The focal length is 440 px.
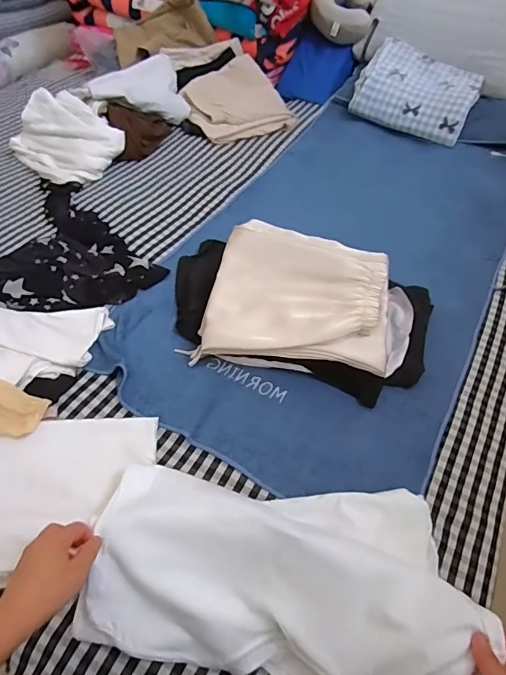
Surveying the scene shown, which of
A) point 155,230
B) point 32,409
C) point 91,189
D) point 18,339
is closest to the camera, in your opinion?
point 32,409

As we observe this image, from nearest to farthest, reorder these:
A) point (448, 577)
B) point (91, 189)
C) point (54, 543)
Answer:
point (54, 543) → point (448, 577) → point (91, 189)

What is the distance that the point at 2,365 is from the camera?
0.73 metres

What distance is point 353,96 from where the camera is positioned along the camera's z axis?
148.0 cm

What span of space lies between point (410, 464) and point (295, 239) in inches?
18.57

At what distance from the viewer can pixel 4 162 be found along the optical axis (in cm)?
132.8

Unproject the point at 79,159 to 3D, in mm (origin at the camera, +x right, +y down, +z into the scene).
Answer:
(-479, -490, 1223)

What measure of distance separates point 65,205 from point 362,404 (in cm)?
85.6

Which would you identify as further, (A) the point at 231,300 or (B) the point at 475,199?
(B) the point at 475,199

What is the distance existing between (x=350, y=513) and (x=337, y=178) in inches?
39.28

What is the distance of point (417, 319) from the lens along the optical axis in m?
0.85

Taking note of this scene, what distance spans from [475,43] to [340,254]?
1162mm

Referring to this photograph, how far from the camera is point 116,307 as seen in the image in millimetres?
886

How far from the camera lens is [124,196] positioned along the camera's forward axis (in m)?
1.18

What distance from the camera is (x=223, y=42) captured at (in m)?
1.53

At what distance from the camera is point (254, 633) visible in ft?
1.65

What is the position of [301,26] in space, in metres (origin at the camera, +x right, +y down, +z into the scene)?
(0.181, -1.159, 1.653)

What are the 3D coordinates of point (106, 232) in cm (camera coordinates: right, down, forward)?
(-33.6, -24.0, 101.5)

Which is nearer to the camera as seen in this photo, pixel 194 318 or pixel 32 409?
pixel 32 409

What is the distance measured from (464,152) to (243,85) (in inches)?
29.57

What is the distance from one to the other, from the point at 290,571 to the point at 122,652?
217mm

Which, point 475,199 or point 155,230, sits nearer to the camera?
point 155,230

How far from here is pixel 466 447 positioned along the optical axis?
0.74 metres
